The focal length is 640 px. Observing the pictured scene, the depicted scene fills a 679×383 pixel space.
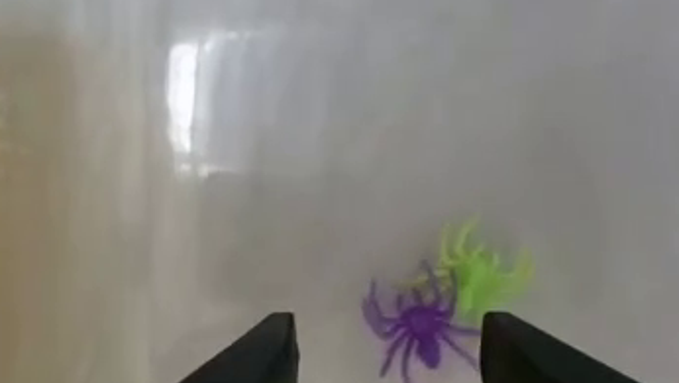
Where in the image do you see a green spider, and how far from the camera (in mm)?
(479, 275), 151 mm

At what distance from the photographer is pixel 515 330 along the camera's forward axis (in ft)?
0.32

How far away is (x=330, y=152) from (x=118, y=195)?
0.162ft

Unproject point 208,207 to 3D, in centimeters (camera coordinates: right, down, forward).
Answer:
(-3.0, 0.4, 14.6)

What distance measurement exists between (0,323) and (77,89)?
5.7cm

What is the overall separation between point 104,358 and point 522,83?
117mm

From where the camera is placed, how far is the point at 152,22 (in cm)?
14.5

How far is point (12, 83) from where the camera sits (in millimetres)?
143

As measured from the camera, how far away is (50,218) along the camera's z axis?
14.3 cm

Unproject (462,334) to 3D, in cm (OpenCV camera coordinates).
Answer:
(2.9, 3.5, 15.1)

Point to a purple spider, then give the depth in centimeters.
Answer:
(417,330), 15.0 centimeters

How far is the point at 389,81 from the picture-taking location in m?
0.15

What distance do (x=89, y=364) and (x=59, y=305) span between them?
0.01 m

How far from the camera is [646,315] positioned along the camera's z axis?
154 millimetres

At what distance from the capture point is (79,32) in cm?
14.4

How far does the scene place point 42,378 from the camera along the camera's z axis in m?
0.14
